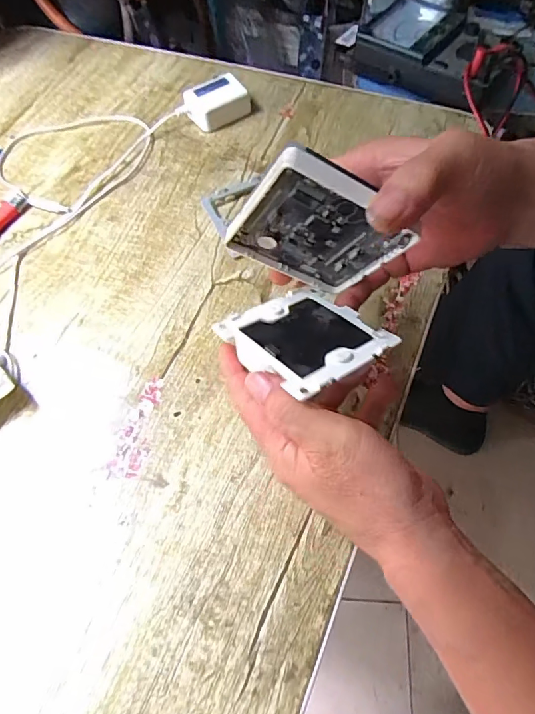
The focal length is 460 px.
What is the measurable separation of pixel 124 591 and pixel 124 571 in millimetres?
12

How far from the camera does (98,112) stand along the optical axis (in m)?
0.57

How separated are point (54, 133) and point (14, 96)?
0.339ft

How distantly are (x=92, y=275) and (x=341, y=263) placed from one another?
262 millimetres

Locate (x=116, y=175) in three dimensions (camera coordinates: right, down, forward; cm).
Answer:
(-15.9, -19.0, 51.1)

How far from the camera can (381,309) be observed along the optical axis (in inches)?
15.65

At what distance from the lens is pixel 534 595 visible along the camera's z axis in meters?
0.68

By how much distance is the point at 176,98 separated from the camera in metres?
0.58

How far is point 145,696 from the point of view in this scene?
0.887ft

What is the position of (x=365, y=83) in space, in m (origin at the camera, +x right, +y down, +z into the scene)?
(0.121, -0.330, 0.579)

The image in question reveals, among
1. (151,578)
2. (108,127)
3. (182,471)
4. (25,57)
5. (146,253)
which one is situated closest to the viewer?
(151,578)

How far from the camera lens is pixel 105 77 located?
61.6 centimetres

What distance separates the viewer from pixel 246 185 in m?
0.47

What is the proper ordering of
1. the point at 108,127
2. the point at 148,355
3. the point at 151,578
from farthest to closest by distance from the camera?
the point at 108,127
the point at 148,355
the point at 151,578

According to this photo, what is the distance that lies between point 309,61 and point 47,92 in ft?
1.54

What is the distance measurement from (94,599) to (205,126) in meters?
0.48

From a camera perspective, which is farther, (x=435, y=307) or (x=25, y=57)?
(x=25, y=57)

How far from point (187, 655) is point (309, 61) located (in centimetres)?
92.4

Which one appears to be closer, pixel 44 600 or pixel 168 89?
pixel 44 600

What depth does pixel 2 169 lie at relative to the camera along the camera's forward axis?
0.53 metres

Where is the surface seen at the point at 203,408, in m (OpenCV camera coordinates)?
(-0.050, 0.042, 0.364)

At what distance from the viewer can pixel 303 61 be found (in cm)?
86.1

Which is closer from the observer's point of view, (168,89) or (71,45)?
(168,89)
